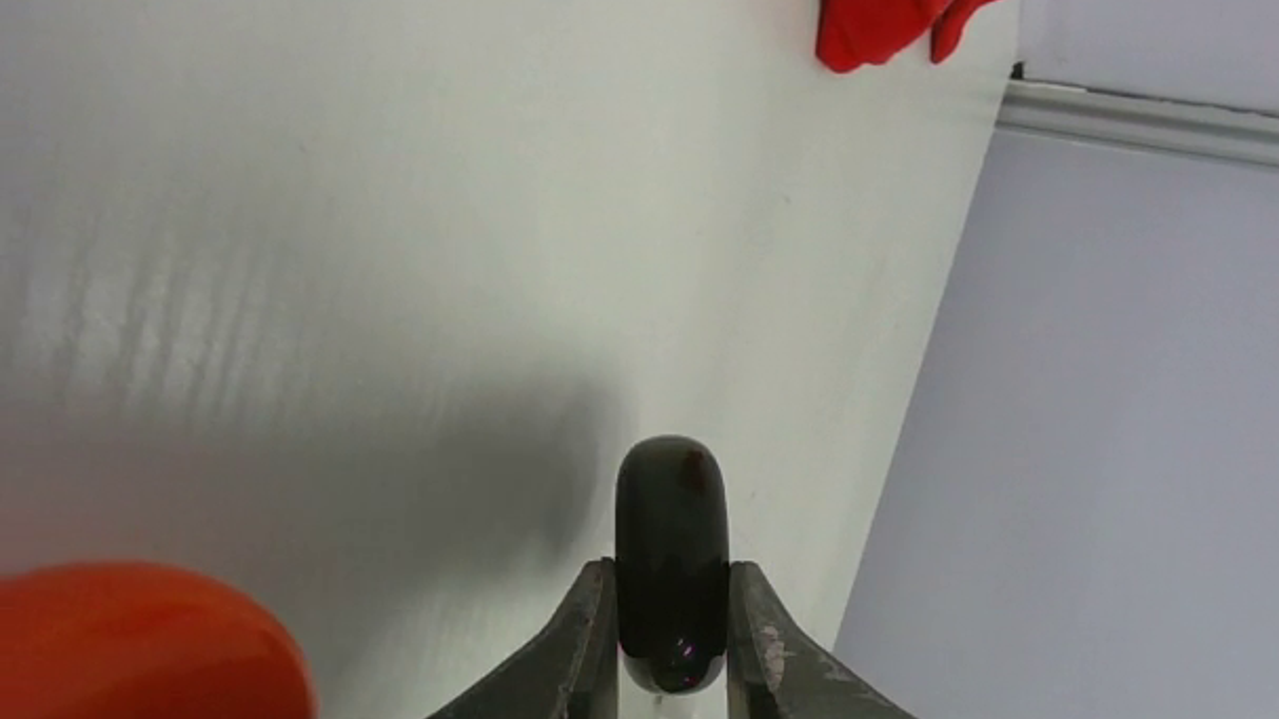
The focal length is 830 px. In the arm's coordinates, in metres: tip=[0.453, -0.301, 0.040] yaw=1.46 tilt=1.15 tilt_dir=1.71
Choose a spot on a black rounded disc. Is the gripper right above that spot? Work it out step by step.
Black rounded disc: at (675, 526)
Where the gripper would land: (536, 534)
Error right in the picture: about -0.003 m
Error up in the picture: about 0.015 m
Picture right, in the arm's axes = (cos(yaw), sin(yaw)) = (cos(1.46), sin(1.46)) = (0.111, 0.994)
Picture up, in the arm's axes = (-sin(yaw), cos(yaw)) = (-0.994, 0.111)
Move = error right * picture right + error up * picture up = -0.003 * (0.111, 0.994) + 0.015 * (-0.994, 0.111) = (-0.015, -0.001) m
Goal = tip + move = (0.453, -0.301) + (-0.015, -0.001) = (0.438, -0.302) m
Length of the move = sqrt((-0.015)^2 + (-0.001)^2) = 0.015 m
Lined up (within 0.02 m)? 0.015 < 0.02, so yes
